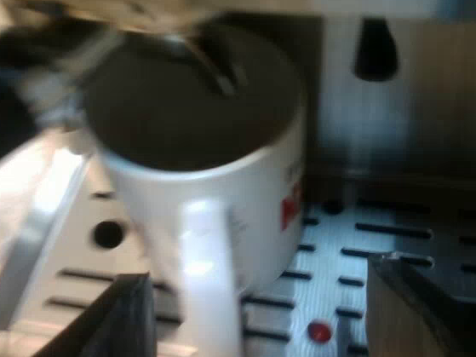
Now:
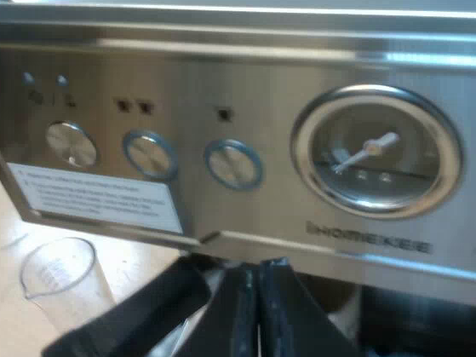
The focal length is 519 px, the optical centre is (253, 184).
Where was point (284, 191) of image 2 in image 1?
out of view
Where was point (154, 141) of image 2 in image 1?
out of view
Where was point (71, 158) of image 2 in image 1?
out of view
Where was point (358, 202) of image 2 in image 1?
out of view
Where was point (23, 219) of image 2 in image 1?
out of view
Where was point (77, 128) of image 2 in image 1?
out of view
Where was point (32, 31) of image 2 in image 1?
out of view
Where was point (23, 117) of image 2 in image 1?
out of view
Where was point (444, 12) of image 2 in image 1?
out of view
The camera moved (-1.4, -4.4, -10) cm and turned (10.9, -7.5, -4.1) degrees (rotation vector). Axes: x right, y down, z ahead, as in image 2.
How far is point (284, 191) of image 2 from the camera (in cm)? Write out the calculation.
In image 1: out of view, so can't triangulate
Estimated depth ≈ 17.4 cm
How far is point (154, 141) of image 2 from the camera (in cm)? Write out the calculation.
In image 1: out of view, so can't triangulate
Estimated depth ≈ 17.7 cm
